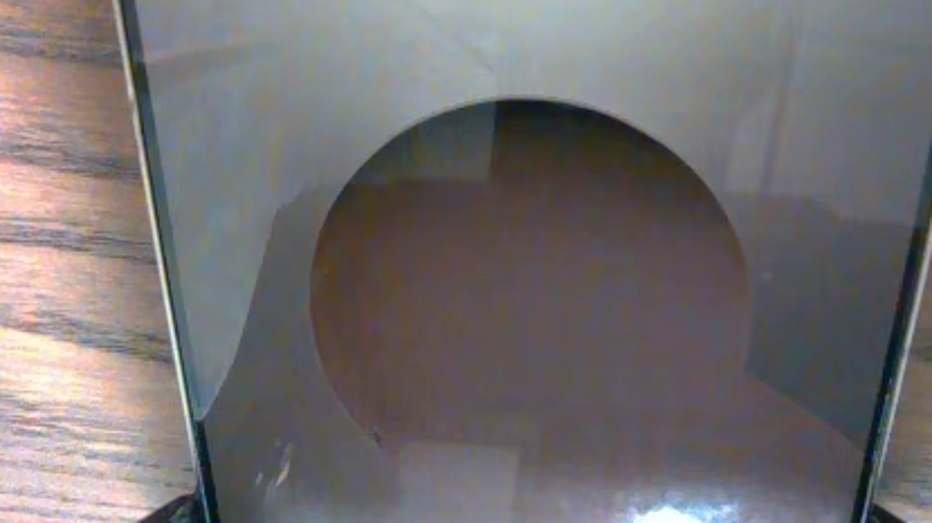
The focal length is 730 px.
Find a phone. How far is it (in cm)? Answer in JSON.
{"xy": [551, 113], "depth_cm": 6.8}
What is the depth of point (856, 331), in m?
0.07
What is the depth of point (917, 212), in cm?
7.1
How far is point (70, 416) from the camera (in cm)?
9.2
